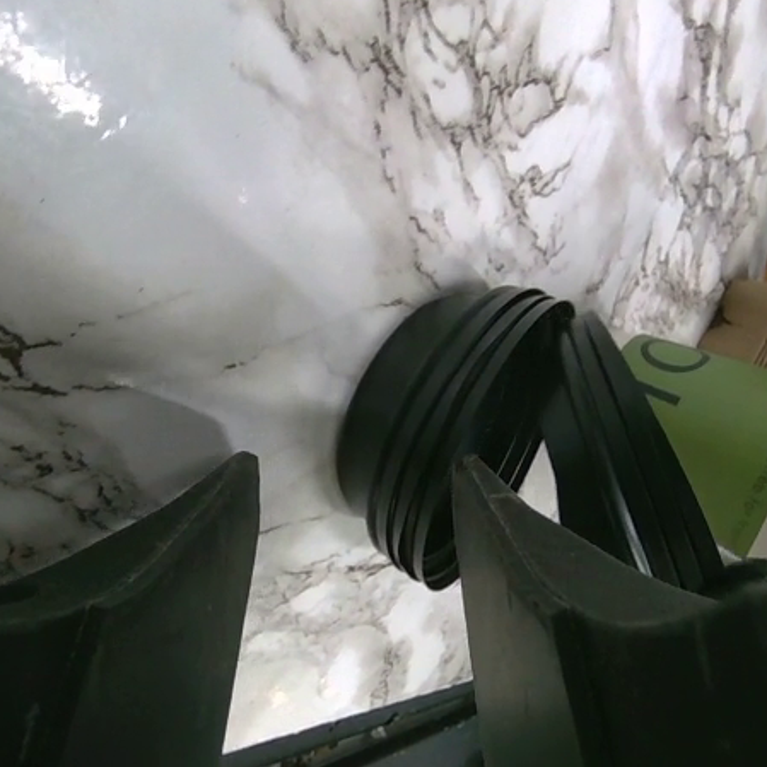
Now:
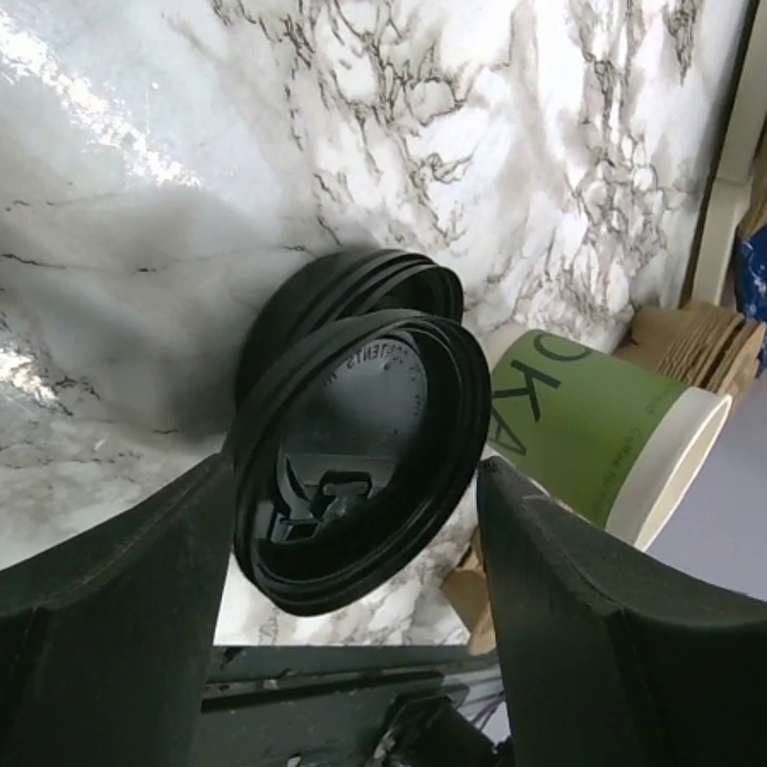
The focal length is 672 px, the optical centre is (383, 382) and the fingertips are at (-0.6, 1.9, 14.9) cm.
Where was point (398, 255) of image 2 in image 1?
[512, 295]
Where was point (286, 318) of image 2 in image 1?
[395, 389]
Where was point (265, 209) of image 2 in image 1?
[359, 267]
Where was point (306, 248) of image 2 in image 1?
[404, 300]
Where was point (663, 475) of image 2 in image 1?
out of view
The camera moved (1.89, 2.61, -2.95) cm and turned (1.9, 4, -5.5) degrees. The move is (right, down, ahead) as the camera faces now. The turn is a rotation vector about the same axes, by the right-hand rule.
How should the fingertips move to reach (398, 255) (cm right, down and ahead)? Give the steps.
Match in image 1: (512, 295)
Lens distortion: small
Corrected for the turn = (512, 295) rotated by (-1.9, -4, 5.5) degrees = (470, 329)
Parallax in y = 329 − 255 = 74 px
Pixels from centre = 329 − 382 = -53 px
Depth = (focal length × move down − pixels from centre × move ahead) ÷ parallax = (672 × 2.61 − (-53) × (-2.95)) ÷ 74 = (1753.92 − 156.35) ÷ 74 = 1597.57 ÷ 74 = 21.6 cm
Right of the camera = (x − centre x) × depth ÷ focal length = (398 − 383) × 21.6 ÷ 672 = 0.5 cm
Down from the camera = (y − centre y) × depth ÷ focal length = (255 − 382) × 21.6 ÷ 672 = -4.1 cm
Offset = (right, down, depth) − fingertips = (0.5, -4.1, 21.6) − (-0.6, 1.9, 14.9) = (1.1, -6.0, 6.7) cm
Between the fingers? no
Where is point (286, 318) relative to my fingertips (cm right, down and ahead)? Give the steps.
Match in image 1: (395, 389)
Lens distortion: small
Corrected for the turn = (395, 389) rotated by (-1.9, -4, 5.5) degrees = (346, 410)
Parallax in y = 410 − 318 = 92 px
Pixels from centre = 410 − 382 = 28 px
Depth = (focal length × move down − pixels from centre × move ahead) ÷ parallax = (672 × 2.61 − 28 × (-2.95)) ÷ 92 = (1753.92 − (-82.6)) ÷ 92 = 1836.52 ÷ 92 = 20.0 cm
Right of the camera = (x − centre x) × depth ÷ focal length = (286 − 383) × 20.0 ÷ 672 = -2.9 cm
Down from the camera = (y − centre y) × depth ÷ focal length = (318 − 382) × 20.0 ÷ 672 = -1.9 cm
Offset = (right, down, depth) − fingertips = (-2.9, -1.9, 20.0) − (-0.6, 1.9, 14.9) = (-2.3, -3.8, 5.1) cm
Between the fingers? no
